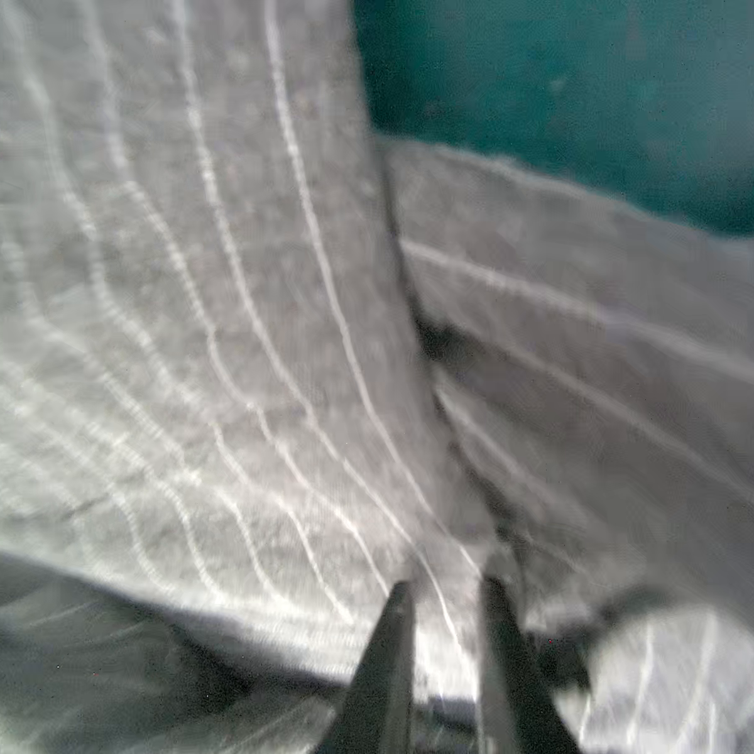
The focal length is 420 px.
- how much to move the arm left or right and up or down so it lines up with the pinstripe cloth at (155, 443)
- 60 millimetres left; 31 millimetres up
- depth from camera for the pinstripe cloth
- 93 millimetres
